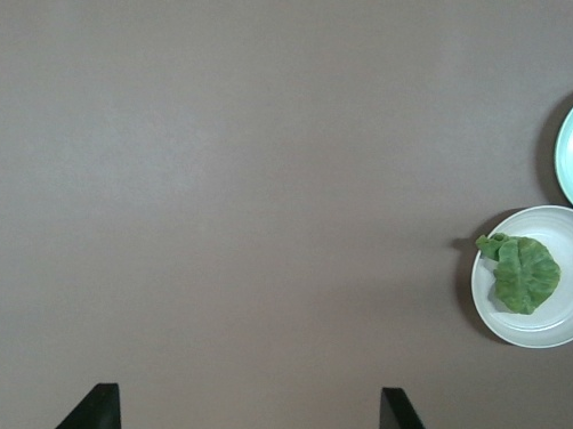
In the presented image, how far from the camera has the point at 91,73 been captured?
59.8 centimetres

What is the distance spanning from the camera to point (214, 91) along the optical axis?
603mm

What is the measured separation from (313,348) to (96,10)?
1.793 feet

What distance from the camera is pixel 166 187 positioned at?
60.9 centimetres

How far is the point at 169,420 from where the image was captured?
627 millimetres

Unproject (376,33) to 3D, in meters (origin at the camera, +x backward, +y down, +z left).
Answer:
(-0.604, -0.240, -0.119)

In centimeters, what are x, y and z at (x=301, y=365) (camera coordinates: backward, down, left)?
(-62.7, 21.9, -2.2)

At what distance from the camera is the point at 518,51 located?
1.996 ft

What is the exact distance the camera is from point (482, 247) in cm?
58.9

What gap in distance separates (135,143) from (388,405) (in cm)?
55.0

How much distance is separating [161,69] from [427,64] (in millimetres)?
356

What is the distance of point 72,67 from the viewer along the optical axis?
0.598 metres

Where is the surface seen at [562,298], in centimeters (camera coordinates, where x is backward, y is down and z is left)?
(-61.9, 11.8, -38.8)

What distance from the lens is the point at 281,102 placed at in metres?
0.606

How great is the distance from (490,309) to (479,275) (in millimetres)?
52

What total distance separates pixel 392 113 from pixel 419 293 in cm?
25.4

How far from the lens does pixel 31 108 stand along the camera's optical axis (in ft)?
1.966

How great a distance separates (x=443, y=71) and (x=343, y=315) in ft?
1.183
